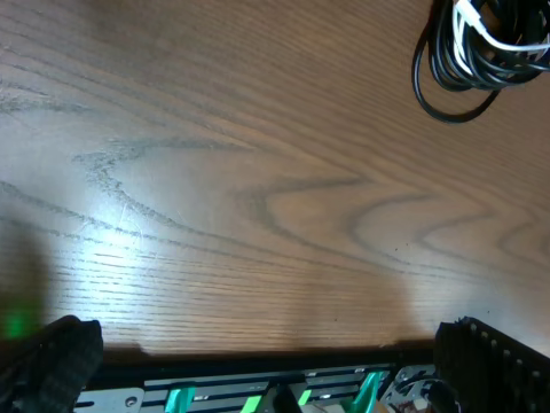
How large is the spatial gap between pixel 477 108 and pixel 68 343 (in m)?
0.35

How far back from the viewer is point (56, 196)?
225 mm

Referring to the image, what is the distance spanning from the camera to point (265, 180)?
27.8 centimetres

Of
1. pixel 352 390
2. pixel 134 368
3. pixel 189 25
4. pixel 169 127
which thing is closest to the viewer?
pixel 189 25

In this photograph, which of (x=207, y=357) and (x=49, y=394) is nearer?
(x=49, y=394)

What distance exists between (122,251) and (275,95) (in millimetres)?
151

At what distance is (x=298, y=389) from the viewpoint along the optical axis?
15.39 inches

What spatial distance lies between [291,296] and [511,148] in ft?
0.86

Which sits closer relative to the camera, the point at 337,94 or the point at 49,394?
the point at 49,394

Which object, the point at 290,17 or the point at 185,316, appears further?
the point at 185,316

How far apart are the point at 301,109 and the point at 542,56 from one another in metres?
0.17

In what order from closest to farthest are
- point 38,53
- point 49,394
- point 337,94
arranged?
point 49,394
point 38,53
point 337,94

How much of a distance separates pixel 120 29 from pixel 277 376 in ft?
1.08

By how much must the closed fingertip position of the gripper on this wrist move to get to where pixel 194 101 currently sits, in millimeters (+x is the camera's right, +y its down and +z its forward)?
(-48, -99, 135)

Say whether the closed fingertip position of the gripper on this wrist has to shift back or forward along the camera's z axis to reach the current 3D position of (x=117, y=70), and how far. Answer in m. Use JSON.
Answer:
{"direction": "forward", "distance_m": 0.110}

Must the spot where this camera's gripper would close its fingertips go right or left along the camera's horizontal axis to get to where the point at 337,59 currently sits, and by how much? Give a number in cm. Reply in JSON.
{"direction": "right", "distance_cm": 4.5}

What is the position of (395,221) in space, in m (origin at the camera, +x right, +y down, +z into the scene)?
(0.116, 0.015, 0.358)

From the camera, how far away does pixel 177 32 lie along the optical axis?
20.9cm

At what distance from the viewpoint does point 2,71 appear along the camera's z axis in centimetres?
18.6

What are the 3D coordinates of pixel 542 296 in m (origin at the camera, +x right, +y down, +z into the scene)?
(0.413, 0.139, 0.574)

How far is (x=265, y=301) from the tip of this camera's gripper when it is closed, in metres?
0.25

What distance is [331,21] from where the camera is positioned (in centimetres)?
24.0

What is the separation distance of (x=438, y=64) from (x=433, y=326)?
0.35 m

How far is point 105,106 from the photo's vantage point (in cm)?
21.2

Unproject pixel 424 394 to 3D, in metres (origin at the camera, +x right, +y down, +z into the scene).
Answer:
(0.204, 0.255, 0.506)

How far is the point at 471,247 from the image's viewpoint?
1.408 ft

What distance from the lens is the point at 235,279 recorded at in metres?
0.31
